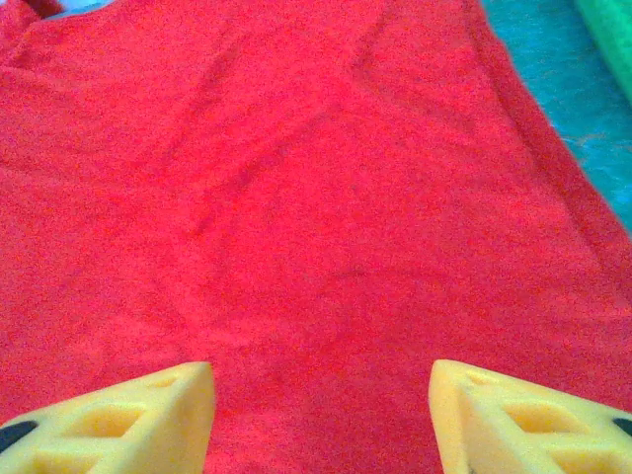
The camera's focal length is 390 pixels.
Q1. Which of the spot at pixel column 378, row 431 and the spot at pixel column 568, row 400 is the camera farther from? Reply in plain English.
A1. It would be the spot at pixel column 378, row 431.

